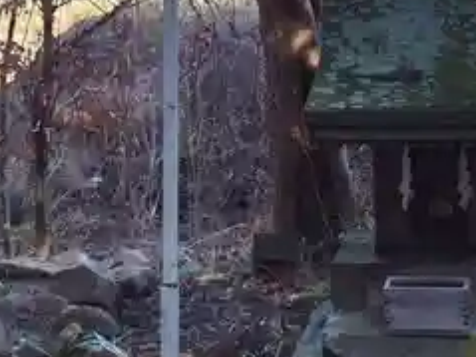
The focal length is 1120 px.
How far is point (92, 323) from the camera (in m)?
5.160
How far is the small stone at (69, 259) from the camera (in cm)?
612.5
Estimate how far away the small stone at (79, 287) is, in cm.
562.1
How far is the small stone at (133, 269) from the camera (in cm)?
599.6
